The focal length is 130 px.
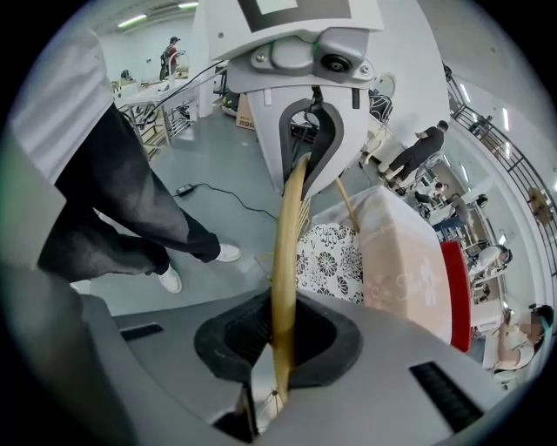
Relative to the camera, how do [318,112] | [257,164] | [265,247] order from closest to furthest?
[318,112] < [265,247] < [257,164]

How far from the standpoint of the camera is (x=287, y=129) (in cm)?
9.8

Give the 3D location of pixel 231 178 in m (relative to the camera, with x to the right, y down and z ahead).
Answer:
(-0.416, -0.374, 1.012)

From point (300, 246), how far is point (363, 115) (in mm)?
321

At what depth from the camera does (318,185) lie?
4.78 inches

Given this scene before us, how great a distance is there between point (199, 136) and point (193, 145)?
16.6cm

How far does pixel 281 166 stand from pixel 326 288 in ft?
1.249

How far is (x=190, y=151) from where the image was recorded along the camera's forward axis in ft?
3.331

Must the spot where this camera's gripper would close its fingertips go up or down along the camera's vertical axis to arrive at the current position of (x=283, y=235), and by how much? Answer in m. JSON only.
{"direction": "up", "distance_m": 0.044}

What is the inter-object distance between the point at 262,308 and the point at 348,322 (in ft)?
0.174

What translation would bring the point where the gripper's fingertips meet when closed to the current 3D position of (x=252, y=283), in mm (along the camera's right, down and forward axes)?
(-167, 312, 638)

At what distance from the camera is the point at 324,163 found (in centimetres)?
10.6

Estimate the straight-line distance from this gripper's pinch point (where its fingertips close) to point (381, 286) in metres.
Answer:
0.337

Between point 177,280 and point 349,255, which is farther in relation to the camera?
point 177,280

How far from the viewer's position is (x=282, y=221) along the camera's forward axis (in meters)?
0.105

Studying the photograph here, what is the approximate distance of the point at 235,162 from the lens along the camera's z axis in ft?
3.598

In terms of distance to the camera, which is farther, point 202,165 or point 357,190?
point 357,190

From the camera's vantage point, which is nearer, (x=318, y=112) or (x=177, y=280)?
(x=318, y=112)

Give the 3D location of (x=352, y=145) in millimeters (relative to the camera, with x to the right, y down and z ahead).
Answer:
(60, -66, 92)

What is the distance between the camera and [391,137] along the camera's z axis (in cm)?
165.8

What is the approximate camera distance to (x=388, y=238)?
0.975 feet

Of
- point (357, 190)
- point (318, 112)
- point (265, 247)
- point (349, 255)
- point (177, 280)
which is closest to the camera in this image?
point (318, 112)

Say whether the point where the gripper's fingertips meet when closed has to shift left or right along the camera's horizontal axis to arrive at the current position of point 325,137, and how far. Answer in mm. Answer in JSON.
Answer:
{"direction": "right", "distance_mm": 48}

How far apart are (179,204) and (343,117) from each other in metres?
1.054

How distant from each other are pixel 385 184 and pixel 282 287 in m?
3.016

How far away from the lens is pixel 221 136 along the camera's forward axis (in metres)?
1.196

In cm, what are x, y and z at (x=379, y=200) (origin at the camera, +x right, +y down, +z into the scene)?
(31.1, -7.2, 35.5)
